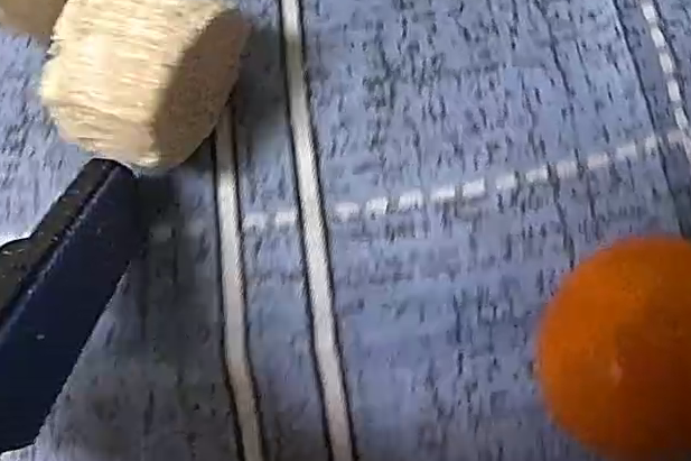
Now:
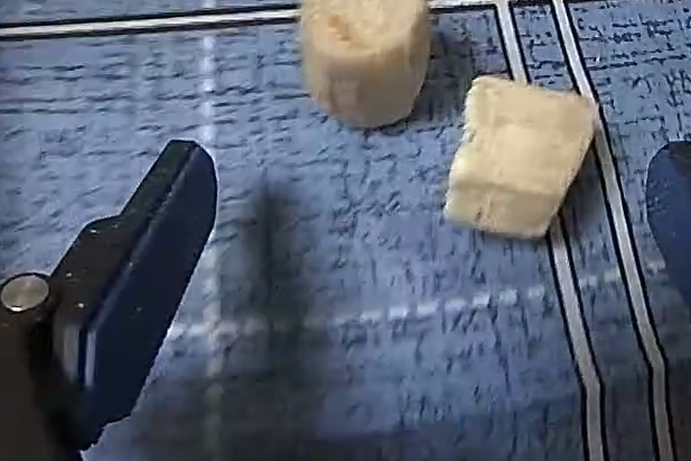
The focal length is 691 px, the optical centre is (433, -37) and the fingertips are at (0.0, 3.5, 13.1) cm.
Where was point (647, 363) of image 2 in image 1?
[314, 333]
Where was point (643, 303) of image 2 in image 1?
[322, 256]
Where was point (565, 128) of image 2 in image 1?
[157, 38]
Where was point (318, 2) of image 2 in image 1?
out of view
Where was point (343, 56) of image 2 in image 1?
out of view
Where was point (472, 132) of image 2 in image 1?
[60, 45]
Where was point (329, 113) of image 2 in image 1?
[3, 27]
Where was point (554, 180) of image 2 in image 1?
[133, 99]
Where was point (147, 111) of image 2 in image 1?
out of view
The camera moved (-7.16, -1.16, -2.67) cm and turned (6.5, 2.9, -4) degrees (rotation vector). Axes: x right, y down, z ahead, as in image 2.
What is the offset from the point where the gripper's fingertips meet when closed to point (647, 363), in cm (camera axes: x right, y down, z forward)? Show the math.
Same point in image 1: (314, 333)
Lens distortion: too large to triangulate
Estimated depth ≈ 11.8 cm
Right of the camera ≈ 4.4 cm
Down from the camera ≈ 8.1 cm
From the fingertips = (right, down, depth) − fingertips = (4.4, 8.1, 11.8) − (0.0, 3.5, 13.1) = (4.4, 4.6, -1.3) cm
Is that point where the fingertips would close? no
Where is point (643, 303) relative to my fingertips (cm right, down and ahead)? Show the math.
Same point in image 1: (322, 256)
Lens distortion: too large to triangulate
Estimated depth ≈ 12.7 cm
Right of the camera ≈ 4.4 cm
Down from the camera ≈ 7.1 cm
From the fingertips = (right, down, depth) − fingertips = (4.4, 7.1, 12.7) − (0.0, 3.5, 13.1) = (4.4, 3.6, -0.4) cm
Is that point where the fingertips would close? no
